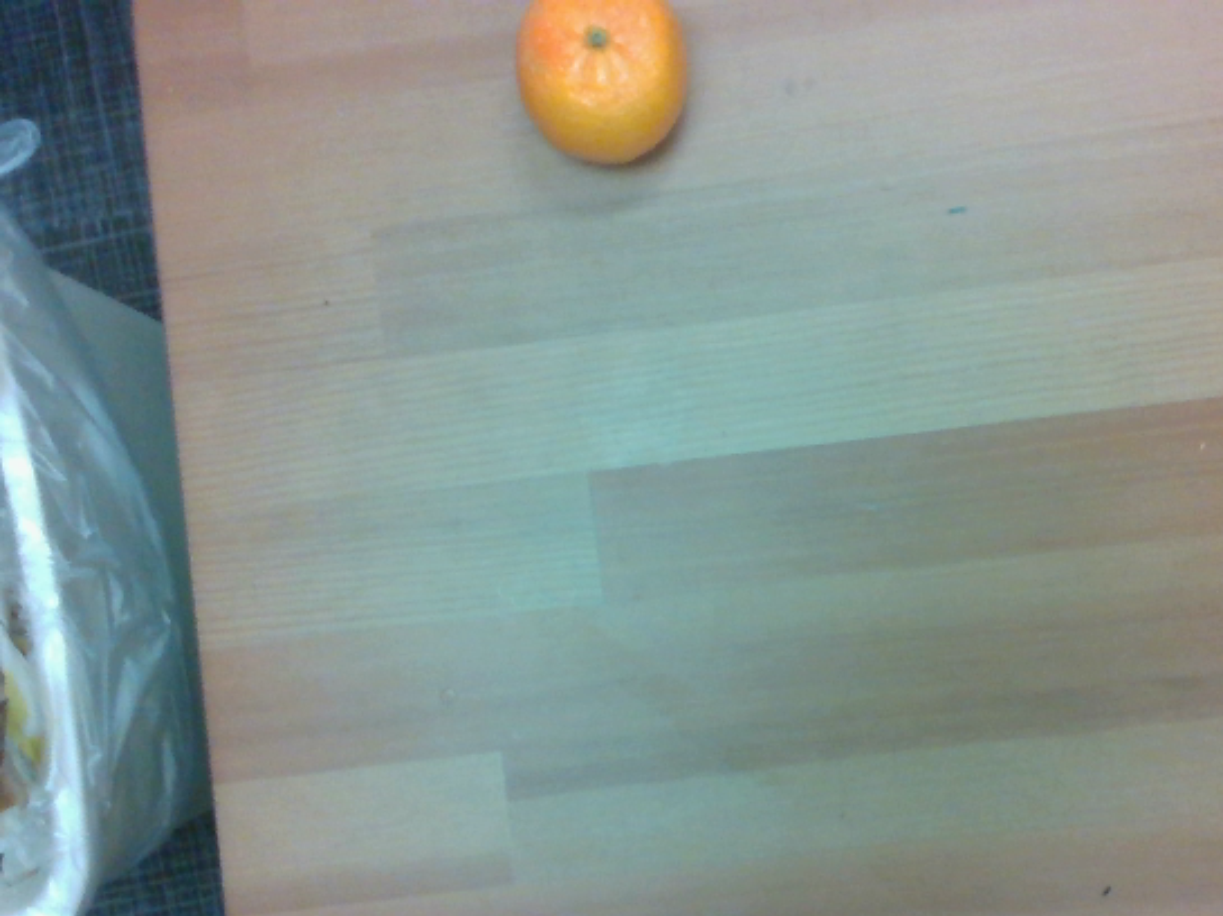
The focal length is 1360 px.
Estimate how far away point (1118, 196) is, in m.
0.422
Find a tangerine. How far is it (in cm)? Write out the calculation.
Position in the image: (600, 75)
Endpoints: (519, 83), (685, 83)
Apparent span = 685 - 519 = 166 px
True span ~ 4.8 cm
Distance from the camera = focal length * true span / apparent span = 1360 * 4.8 / 166 = 39.3 cm
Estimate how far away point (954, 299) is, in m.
0.422
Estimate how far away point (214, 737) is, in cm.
42.0
